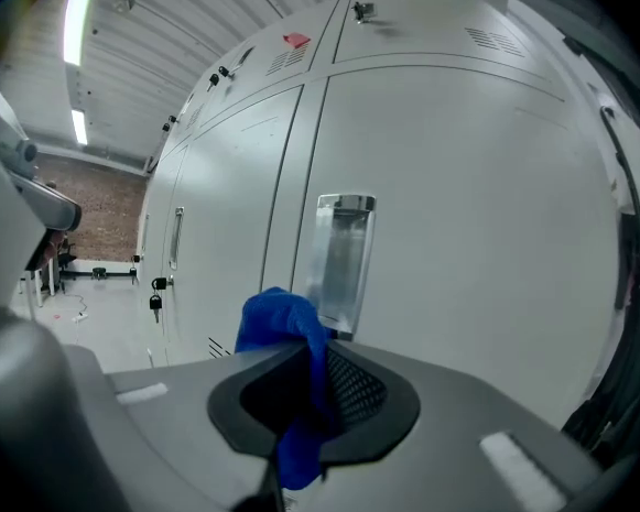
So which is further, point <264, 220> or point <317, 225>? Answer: point <264, 220>
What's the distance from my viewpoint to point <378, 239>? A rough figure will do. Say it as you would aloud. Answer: ten centimetres
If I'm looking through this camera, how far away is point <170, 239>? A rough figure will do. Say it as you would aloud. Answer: twenty-five centimetres
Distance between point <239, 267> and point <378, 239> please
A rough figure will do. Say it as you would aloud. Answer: thirteen centimetres
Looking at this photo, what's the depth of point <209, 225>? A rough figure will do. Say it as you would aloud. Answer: nineteen centimetres
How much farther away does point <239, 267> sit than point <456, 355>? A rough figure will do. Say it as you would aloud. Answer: eight centimetres
